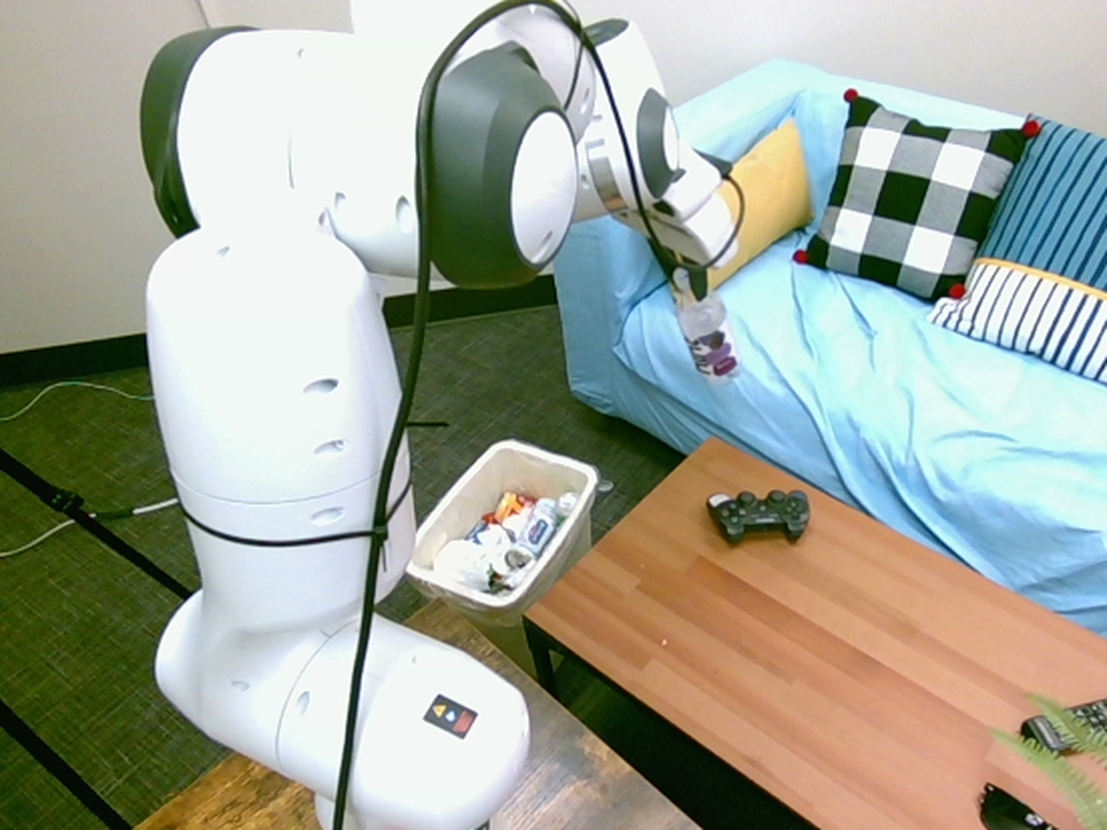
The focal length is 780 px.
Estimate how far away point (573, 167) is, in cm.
37.4
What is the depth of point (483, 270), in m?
0.37
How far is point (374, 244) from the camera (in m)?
0.37
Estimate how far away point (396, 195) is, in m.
0.35
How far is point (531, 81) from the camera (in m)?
0.35
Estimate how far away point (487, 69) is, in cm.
35.0
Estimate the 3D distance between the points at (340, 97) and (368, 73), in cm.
1.7
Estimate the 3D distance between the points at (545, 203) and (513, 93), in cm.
4.8
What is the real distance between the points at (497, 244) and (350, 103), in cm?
8.6
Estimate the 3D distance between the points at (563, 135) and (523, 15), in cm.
11.0
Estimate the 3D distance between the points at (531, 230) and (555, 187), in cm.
2.3
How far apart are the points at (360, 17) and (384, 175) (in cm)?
13.0
